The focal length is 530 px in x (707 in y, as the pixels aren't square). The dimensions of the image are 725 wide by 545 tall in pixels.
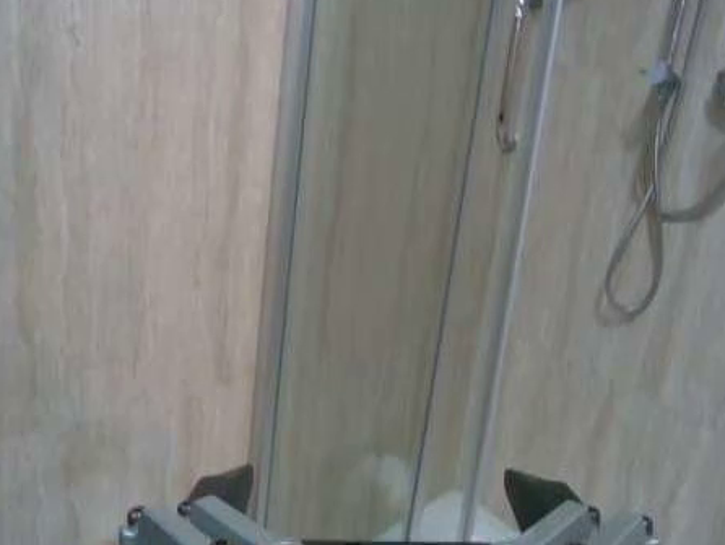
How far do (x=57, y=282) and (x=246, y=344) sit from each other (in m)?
0.353

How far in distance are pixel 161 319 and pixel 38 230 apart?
0.224m

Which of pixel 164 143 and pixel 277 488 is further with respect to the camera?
pixel 277 488

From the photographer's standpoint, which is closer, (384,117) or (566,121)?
(384,117)

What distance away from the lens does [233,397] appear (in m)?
1.053

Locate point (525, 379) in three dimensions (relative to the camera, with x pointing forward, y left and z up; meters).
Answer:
(1.586, -0.488, -0.241)

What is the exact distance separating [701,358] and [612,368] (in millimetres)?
206

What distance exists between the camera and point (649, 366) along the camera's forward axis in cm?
136.4

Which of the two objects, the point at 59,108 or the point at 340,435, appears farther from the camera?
the point at 340,435

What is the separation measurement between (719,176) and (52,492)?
1.481 meters

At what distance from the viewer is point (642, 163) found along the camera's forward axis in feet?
4.509

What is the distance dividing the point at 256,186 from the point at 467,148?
16.49 inches

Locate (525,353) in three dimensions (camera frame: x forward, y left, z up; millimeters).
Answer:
(1584, -486, -182)

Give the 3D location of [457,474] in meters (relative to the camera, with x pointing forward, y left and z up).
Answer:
(0.815, -0.147, -0.234)

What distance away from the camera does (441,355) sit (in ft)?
2.637

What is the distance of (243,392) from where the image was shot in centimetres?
106.5

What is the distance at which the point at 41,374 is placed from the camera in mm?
815

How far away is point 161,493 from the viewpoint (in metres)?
0.990

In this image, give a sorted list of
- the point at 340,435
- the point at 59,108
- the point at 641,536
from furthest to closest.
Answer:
the point at 340,435 > the point at 59,108 > the point at 641,536

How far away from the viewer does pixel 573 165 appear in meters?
1.490

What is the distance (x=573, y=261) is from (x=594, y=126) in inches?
10.88

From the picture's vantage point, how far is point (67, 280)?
814mm

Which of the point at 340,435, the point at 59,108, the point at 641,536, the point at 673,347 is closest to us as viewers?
the point at 641,536
